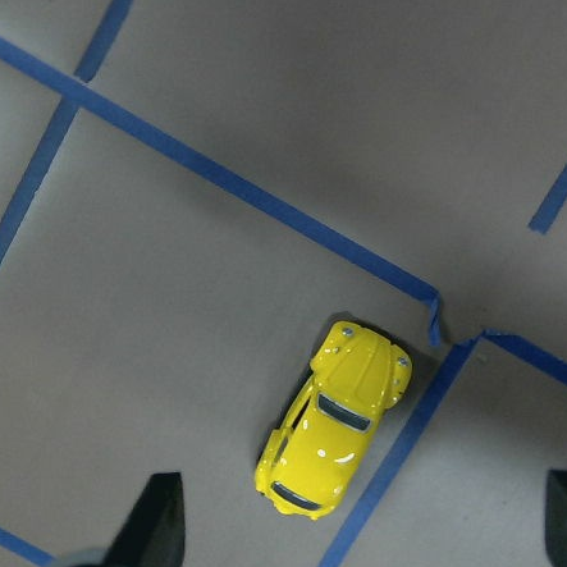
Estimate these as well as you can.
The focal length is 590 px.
<question>What width must the gripper clear to close on the yellow beetle car in millimetres? Number only.</question>
<answer>42</answer>
<question>How long is it, the yellow beetle car in millimetres? Number only.</question>
<answer>106</answer>
